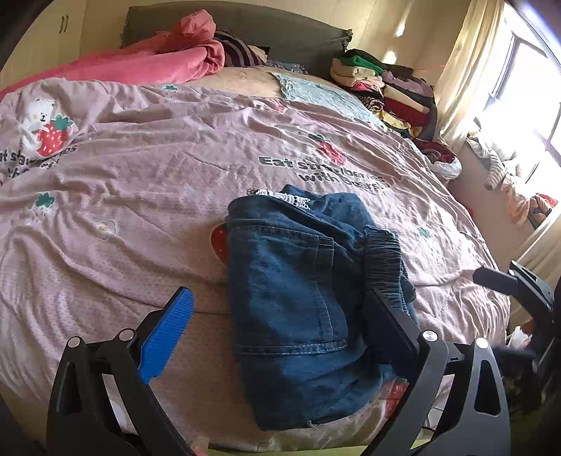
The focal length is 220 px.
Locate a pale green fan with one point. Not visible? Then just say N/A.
N/A
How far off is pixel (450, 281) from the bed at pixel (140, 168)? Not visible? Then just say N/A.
approx. 49.7cm
